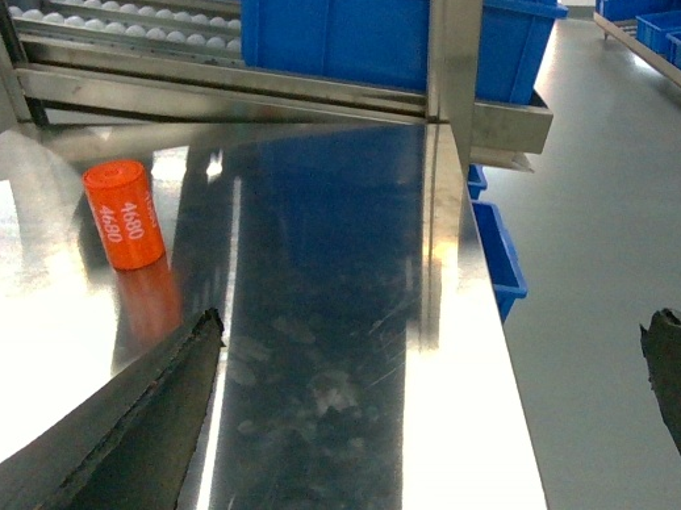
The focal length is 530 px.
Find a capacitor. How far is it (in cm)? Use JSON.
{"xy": [122, 214], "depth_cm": 42.0}
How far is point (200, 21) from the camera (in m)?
1.065
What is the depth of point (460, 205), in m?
0.560
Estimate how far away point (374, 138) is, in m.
0.710
